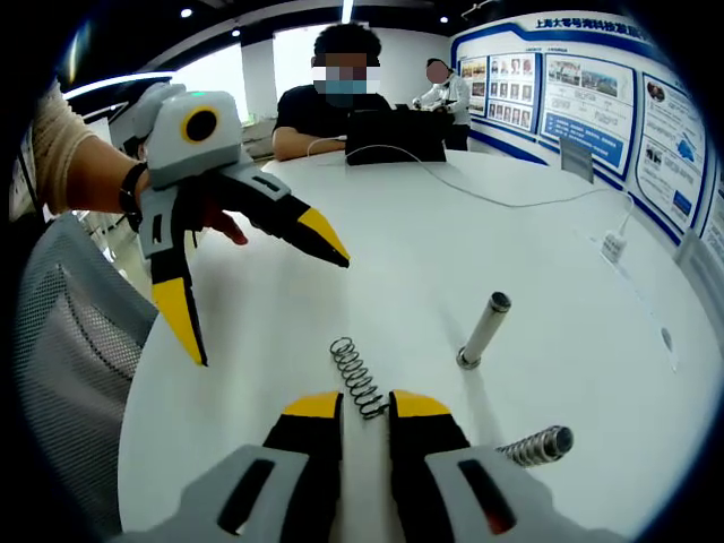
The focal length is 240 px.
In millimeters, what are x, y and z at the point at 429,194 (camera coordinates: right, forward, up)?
(93, 333, 129)

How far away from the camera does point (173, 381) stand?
0.406 feet

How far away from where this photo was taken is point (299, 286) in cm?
19.7

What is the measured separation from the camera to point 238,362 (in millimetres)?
142

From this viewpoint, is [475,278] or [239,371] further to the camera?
[475,278]

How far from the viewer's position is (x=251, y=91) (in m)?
2.60

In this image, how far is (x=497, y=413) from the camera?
0.366ft

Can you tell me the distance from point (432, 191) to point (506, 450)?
0.34m

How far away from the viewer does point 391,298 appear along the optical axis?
0.18m

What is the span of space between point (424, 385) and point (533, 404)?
3.04 inches

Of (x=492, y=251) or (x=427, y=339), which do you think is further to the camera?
(x=492, y=251)

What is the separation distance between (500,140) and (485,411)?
11.229ft

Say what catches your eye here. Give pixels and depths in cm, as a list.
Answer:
- coil (356, 370): 13.9 cm
- spring (537, 446): 6.0 cm
- bare pin (485, 329): 11.1 cm

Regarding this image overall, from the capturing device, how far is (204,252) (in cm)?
24.5

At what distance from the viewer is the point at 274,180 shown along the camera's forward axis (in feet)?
0.55

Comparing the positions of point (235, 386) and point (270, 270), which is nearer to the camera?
point (235, 386)

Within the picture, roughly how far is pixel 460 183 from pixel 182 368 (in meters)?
0.46

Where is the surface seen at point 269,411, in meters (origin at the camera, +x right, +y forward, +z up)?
(-0.058, 0.119, -0.079)
